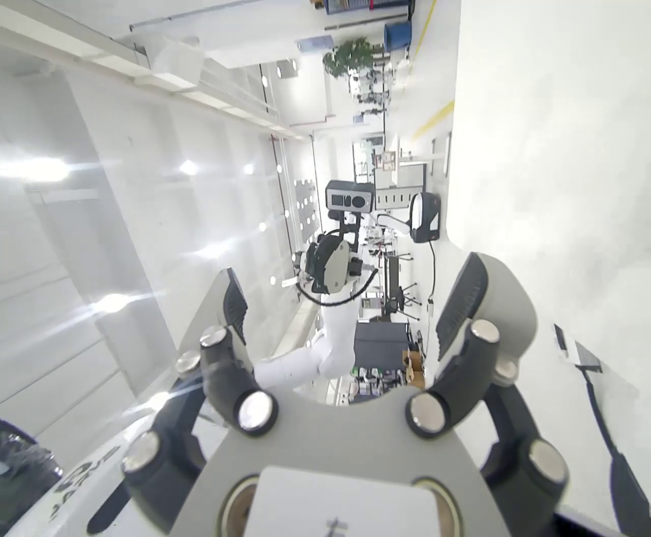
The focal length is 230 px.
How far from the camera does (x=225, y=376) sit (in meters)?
0.076

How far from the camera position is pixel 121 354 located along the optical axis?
3526 millimetres

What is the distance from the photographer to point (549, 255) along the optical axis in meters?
0.261

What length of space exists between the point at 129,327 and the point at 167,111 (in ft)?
13.034

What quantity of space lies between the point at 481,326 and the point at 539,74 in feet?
1.161

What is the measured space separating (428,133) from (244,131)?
204.86 inches

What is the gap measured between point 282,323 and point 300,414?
7.553 metres

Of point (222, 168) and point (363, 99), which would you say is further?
point (363, 99)

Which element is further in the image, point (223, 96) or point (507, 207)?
point (223, 96)

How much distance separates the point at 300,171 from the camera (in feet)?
25.115

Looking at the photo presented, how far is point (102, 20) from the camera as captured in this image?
2.916 meters

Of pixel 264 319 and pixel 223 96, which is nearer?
pixel 223 96

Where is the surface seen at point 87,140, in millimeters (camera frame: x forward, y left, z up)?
(3191, 3631, 1563)

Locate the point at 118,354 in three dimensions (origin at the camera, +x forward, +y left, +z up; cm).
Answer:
(348.4, 348.4, -158.6)

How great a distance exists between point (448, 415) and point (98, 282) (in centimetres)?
480.4

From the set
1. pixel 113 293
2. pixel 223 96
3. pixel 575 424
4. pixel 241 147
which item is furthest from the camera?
pixel 241 147

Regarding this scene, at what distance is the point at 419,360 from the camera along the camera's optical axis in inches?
160.75

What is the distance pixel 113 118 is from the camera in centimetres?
353.0

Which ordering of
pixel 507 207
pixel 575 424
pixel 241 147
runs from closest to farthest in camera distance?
pixel 507 207
pixel 575 424
pixel 241 147

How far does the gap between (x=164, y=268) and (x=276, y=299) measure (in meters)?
3.461

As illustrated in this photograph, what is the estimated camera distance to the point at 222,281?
0.396ft

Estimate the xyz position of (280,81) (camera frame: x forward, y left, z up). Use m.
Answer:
(6.880, 1.950, 5.161)

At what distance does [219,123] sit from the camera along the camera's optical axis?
5.461m
